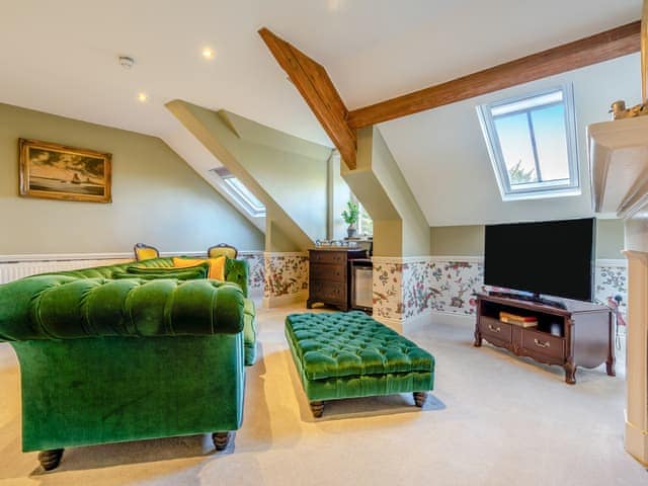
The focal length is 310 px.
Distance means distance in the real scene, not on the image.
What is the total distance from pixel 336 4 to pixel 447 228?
2828 mm

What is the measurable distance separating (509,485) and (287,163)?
425 centimetres

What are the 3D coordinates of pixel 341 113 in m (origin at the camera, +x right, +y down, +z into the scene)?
(0.18, -1.29, 3.07)

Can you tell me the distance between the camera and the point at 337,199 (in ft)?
17.1

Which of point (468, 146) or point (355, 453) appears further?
point (468, 146)

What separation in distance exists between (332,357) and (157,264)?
1871mm

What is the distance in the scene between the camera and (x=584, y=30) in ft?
6.40

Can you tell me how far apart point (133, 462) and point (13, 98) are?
446cm

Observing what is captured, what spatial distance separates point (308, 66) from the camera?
258 centimetres

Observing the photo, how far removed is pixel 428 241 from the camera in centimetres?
407

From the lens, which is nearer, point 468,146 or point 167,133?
point 468,146

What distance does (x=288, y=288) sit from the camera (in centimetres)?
524

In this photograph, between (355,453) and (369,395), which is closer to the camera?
(355,453)

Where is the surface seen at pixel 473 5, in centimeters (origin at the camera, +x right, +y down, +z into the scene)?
(94, -150, 193)

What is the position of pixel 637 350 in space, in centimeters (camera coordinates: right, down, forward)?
(159, 55, 155)

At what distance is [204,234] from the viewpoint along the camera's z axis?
5.64 m

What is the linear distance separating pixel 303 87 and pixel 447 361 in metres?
2.69

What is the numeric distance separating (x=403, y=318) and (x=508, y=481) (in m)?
2.28

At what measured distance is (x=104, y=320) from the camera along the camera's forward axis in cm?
130

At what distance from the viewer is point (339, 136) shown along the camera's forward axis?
3.08m

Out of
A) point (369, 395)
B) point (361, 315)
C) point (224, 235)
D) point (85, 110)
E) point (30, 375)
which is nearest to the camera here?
point (30, 375)

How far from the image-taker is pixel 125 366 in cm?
142

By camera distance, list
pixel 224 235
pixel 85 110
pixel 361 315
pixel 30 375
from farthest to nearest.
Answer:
pixel 224 235, pixel 85 110, pixel 361 315, pixel 30 375
